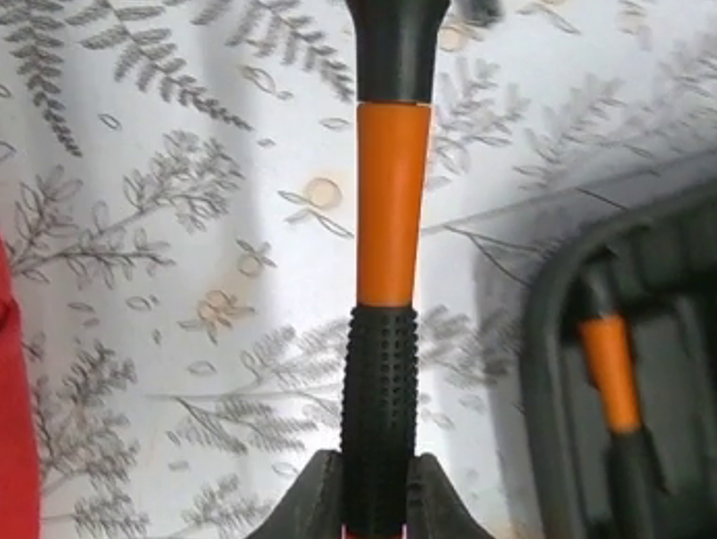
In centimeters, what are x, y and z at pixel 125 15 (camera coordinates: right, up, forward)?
(-5.8, 6.2, 21.1)

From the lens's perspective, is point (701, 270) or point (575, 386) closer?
point (575, 386)

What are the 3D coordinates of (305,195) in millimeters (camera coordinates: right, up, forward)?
(-14, 19, 222)

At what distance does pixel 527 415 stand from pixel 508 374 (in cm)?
1.6

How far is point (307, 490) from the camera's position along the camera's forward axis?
119 millimetres

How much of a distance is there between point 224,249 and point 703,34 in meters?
0.16

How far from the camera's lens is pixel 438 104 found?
0.23 meters

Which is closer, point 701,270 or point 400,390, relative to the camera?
point 400,390

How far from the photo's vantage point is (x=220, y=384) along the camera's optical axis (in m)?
0.22

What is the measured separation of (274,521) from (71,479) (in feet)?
0.41

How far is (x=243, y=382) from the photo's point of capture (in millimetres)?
219

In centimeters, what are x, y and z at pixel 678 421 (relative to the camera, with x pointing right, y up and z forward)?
(9.0, -4.3, 22.0)

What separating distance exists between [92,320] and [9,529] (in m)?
0.06

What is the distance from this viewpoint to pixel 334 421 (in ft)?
0.74

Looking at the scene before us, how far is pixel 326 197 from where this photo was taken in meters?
0.22

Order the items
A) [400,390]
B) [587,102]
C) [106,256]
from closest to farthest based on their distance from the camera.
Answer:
[400,390] → [106,256] → [587,102]

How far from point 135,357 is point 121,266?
0.02m

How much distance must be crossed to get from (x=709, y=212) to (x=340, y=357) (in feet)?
0.39

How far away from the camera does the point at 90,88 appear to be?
0.21 m

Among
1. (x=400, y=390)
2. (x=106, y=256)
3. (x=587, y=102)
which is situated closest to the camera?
(x=400, y=390)

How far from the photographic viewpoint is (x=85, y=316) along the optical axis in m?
0.21

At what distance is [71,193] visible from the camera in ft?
0.69

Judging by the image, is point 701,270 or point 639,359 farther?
point 701,270
